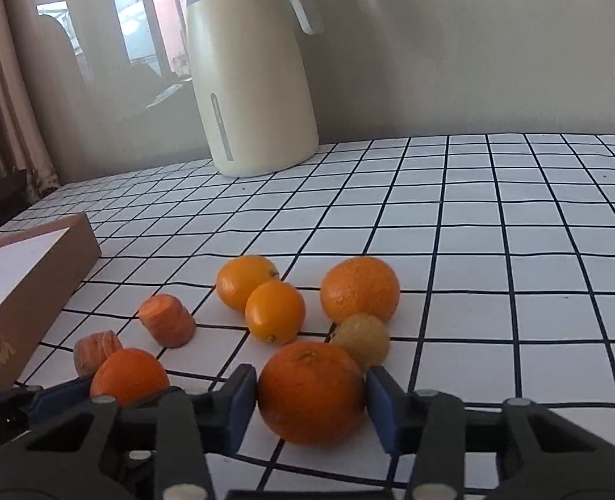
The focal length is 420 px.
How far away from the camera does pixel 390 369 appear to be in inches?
7.27

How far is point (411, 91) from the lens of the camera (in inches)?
19.64

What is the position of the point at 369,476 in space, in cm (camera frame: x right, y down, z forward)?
(2.2, 8.2, 13.7)

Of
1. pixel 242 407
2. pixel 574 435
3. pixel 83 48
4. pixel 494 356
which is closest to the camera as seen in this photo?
pixel 574 435

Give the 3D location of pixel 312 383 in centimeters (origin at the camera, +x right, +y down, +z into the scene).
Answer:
(0.1, 4.0, 12.3)

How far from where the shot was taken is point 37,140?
0.730 m

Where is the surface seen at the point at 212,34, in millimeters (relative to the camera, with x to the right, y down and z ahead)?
(-103, -233, 409)

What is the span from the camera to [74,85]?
66.9cm

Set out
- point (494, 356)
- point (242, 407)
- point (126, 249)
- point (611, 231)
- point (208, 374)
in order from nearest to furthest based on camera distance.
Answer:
point (242, 407) < point (494, 356) < point (208, 374) < point (611, 231) < point (126, 249)

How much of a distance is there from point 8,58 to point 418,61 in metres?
0.775

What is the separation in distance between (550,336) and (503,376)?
0.120ft

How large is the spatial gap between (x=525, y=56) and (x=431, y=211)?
0.940 ft

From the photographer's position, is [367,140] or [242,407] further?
[367,140]

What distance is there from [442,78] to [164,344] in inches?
17.34

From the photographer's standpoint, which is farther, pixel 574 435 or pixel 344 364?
pixel 344 364

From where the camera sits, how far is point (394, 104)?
51.4 cm

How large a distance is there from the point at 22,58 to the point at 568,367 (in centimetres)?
99.0

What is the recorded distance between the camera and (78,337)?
260 millimetres

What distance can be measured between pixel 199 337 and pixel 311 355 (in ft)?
0.410

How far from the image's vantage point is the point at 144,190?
544mm

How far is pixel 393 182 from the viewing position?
38.1cm

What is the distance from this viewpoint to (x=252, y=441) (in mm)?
163
